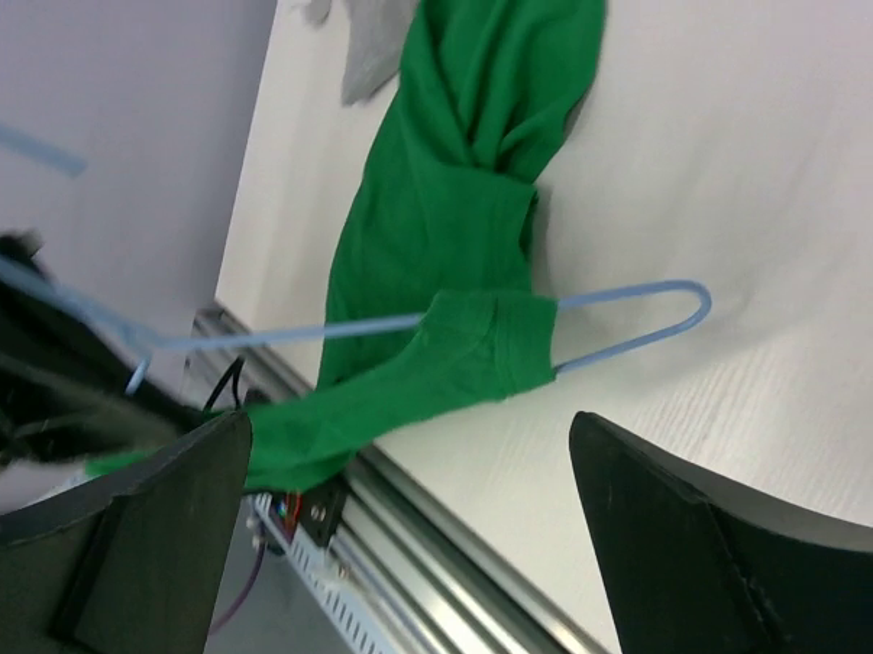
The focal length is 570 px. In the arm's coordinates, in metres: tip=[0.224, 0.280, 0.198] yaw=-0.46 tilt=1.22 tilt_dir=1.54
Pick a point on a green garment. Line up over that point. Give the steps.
Green garment: at (494, 71)
Where the gripper would land: (707, 429)
Error right in the picture ≈ -0.102 m
Error up in the picture ≈ 0.230 m
Picture right, in the arm's axes = (cos(yaw), sin(yaw)) = (cos(-0.46), sin(-0.46)) = (0.896, -0.444)
Picture up, in the arm's axes = (-sin(yaw), cos(yaw)) = (0.444, 0.896)
Move = error right × picture right + error up × picture up = -0.102 × (0.896, -0.444) + 0.230 × (0.444, 0.896) = (0.011, 0.251) m
New position = tip + move = (0.224, 0.280) + (0.011, 0.251) = (0.235, 0.531) m
Length of the move = √(0.011² + 0.251²) = 0.251 m
Lined up already (within 0.02 m)? 0.251 ≥ 0.02, so no
